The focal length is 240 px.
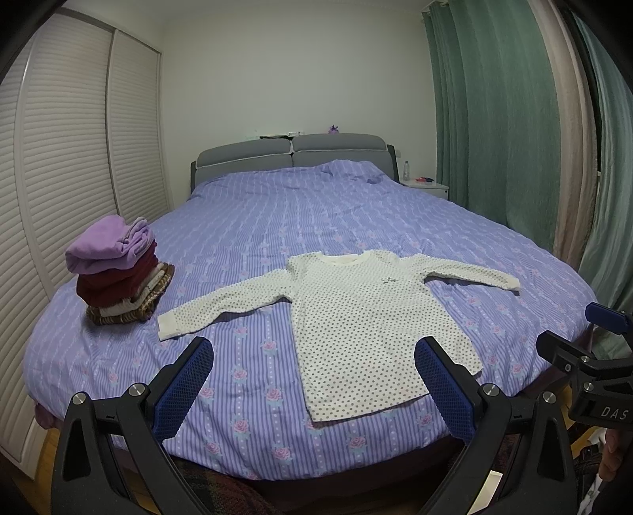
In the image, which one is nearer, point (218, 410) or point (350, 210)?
point (218, 410)

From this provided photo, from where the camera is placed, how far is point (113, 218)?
1.429 ft

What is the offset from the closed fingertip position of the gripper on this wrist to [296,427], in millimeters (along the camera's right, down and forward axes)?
(-22, 172, 140)

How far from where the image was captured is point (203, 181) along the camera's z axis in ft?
6.207

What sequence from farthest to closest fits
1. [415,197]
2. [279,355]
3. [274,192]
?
[274,192]
[415,197]
[279,355]

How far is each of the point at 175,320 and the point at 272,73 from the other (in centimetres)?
242.1

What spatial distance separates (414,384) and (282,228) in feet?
1.955

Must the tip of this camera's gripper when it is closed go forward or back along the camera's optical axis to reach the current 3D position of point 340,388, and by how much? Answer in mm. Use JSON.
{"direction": "forward", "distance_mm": 172}

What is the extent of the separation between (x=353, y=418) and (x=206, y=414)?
20.3 cm

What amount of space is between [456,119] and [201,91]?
2.442m

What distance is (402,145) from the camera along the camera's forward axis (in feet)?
7.076

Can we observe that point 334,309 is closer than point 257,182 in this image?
Yes

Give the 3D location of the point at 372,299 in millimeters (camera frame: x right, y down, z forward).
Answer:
(110, 56, 440)

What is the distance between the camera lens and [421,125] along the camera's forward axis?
6.671ft

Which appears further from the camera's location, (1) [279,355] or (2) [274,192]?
(2) [274,192]

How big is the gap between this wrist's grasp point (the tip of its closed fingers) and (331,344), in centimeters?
24.8

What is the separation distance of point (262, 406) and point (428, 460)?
29.8cm

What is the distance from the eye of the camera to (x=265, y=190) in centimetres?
143.0

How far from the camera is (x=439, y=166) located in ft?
7.092

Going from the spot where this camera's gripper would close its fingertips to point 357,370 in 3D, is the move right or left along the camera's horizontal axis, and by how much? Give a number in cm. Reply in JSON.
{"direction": "right", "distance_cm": 6.2}

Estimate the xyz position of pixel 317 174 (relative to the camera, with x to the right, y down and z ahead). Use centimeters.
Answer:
(3.3, -68.1, 165.9)

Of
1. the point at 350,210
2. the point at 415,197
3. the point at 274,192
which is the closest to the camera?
the point at 350,210

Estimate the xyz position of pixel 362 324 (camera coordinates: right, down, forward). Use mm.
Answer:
(81, 92, 392)

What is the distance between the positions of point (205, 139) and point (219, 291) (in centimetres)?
222.1

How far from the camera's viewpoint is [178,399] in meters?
0.075

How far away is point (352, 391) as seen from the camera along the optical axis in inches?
11.77

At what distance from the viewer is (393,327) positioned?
1.251ft
